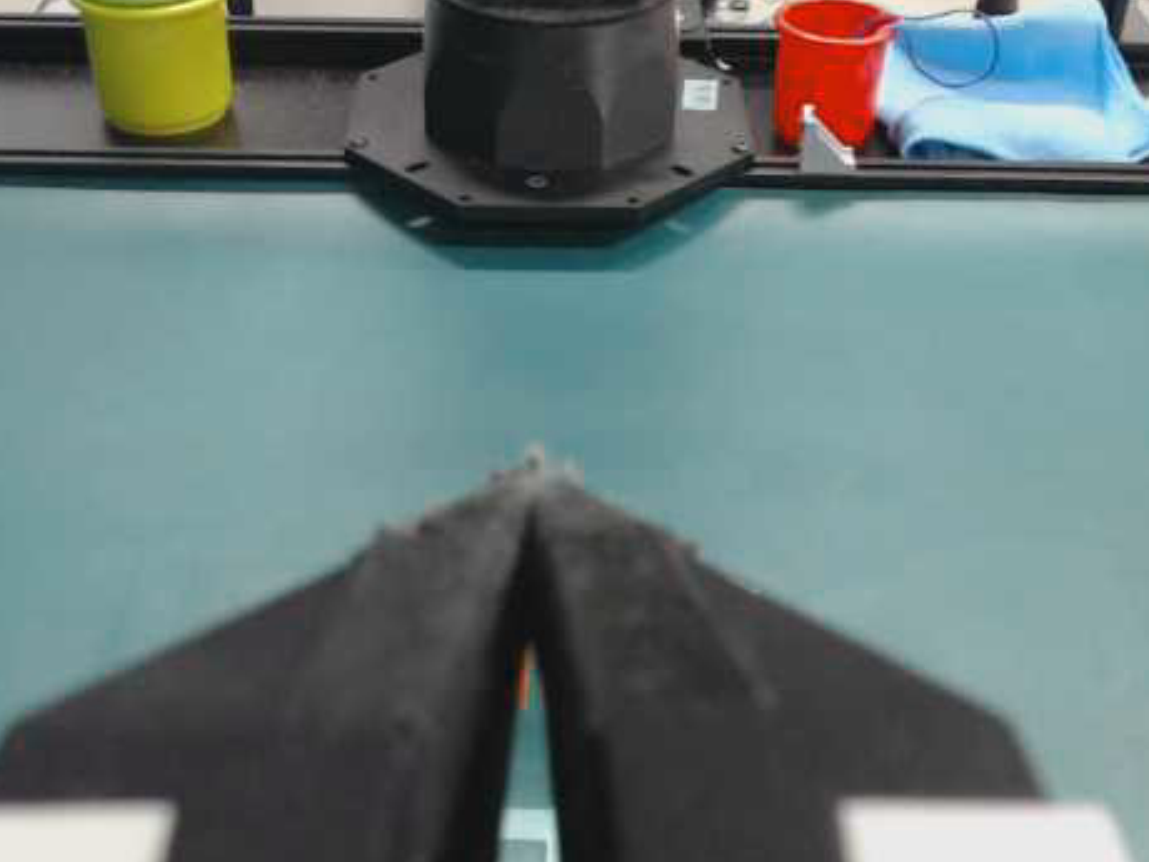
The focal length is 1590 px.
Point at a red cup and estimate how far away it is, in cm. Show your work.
Position in the image: (833, 68)
Edges: (775, 69), (877, 74)
Size in the image = √((877 - 775)² + (74 - 69)²) = 102 px
Physical size ≈ 5.5 cm
Distance = focal length × physical size / size in the image = 1590 × 5.5 / 102 = 85.7 cm
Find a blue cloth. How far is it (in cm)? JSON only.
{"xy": [1007, 81], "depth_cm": 91.7}
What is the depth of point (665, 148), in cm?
81.3
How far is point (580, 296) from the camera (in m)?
0.748
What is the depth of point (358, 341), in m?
0.711
